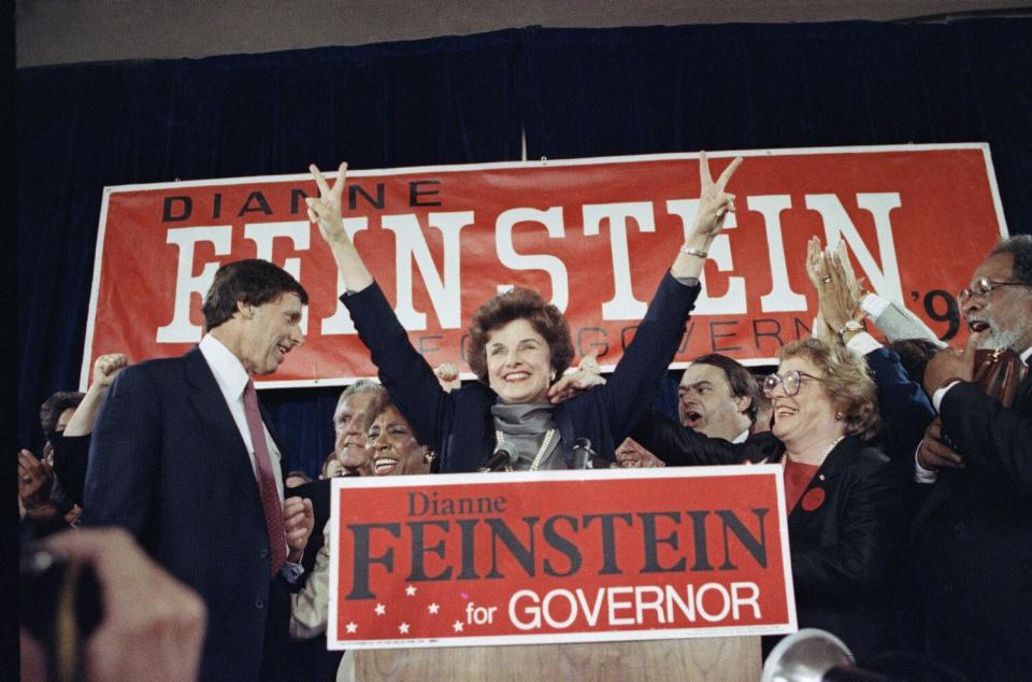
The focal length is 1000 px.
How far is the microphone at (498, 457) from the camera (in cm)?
195.7
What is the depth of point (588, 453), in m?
1.86
